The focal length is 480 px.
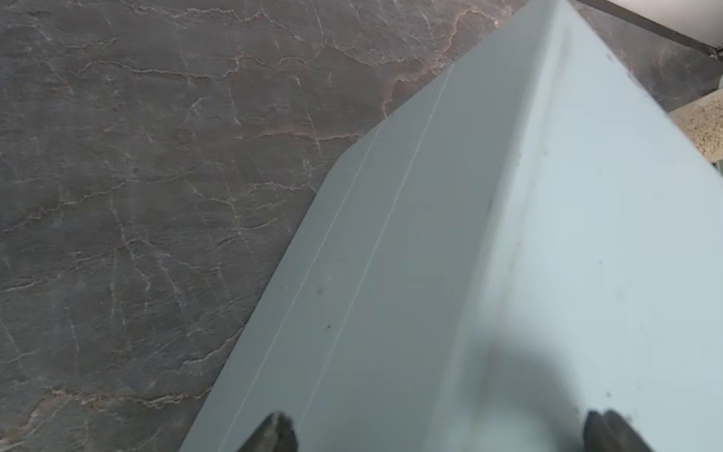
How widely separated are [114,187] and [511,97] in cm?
17.7

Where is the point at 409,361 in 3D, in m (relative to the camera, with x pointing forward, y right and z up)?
(0.102, 0.011, -0.025)

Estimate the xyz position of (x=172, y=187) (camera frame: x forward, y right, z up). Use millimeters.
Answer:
(237, -83, 18)

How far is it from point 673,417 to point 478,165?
0.076 metres

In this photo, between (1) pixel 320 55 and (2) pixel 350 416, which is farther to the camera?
(1) pixel 320 55

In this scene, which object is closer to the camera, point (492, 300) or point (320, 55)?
point (492, 300)

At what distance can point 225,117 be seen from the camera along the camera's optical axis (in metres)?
0.255

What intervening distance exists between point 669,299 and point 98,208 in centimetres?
21.7

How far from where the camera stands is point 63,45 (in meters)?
0.228

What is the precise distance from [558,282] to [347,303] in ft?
0.210

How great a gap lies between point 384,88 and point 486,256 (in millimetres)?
228

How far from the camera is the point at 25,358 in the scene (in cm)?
20.3

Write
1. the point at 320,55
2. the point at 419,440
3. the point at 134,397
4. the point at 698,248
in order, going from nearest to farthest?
the point at 419,440 < the point at 698,248 < the point at 134,397 < the point at 320,55

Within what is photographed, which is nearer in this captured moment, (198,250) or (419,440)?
(419,440)

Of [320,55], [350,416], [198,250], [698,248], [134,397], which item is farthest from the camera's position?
[320,55]

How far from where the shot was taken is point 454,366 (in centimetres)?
9.0

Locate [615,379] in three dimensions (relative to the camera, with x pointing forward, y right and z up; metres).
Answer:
(0.108, 0.059, -0.033)

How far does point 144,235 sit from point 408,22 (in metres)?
0.212

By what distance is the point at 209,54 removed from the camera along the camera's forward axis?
258 mm

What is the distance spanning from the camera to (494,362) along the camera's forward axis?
92 mm

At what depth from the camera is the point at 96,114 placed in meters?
0.229

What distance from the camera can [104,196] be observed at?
0.736 feet

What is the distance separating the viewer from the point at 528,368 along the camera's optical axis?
9.5 centimetres
